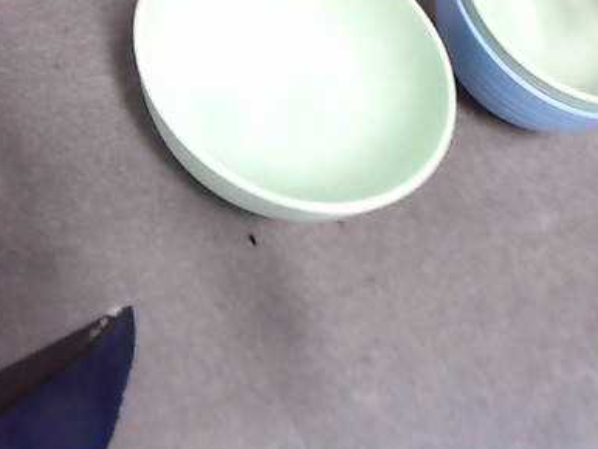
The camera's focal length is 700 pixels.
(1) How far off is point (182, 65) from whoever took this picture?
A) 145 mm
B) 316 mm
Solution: B) 316 mm
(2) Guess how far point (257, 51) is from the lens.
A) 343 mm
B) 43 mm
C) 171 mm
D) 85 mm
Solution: A) 343 mm
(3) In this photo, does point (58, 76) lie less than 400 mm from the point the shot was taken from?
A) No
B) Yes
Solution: B) Yes
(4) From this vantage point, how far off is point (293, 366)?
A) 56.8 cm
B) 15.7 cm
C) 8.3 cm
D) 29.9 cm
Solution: D) 29.9 cm
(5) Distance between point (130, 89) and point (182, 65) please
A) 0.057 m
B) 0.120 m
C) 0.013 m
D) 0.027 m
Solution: D) 0.027 m
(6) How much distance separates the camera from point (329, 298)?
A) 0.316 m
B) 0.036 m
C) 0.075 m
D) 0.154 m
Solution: A) 0.316 m
